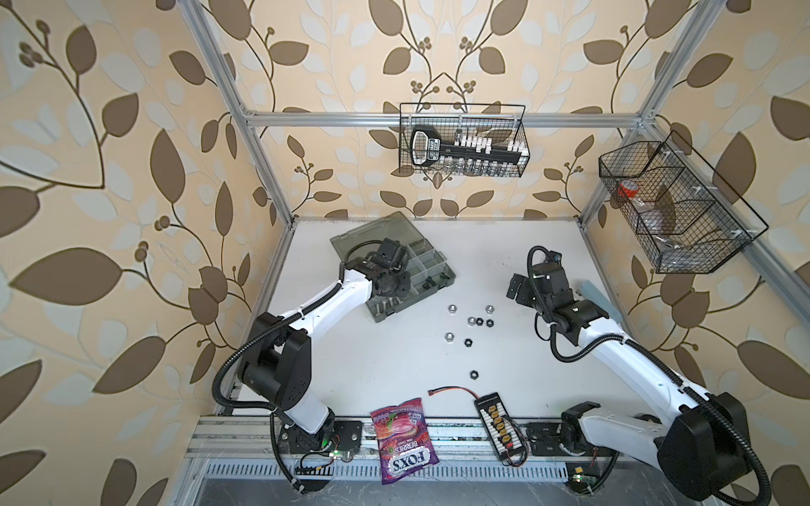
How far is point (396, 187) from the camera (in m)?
1.147
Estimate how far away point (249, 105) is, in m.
0.920
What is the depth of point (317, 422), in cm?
63.1
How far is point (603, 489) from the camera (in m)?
0.690
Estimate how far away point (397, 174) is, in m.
1.106
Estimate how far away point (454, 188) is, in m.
1.150
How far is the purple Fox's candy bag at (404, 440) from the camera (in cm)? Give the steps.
Endpoints: (379, 446), (430, 433)
Physical size ≈ 12.2 cm
Size in the image = sqrt((430 - 379)^2 + (446 - 433)^2) = 53 px
Focal length ≈ 310 px
Depth = focal length * physical size / size in the image = 310 * 12.2 / 53 = 71.4 cm
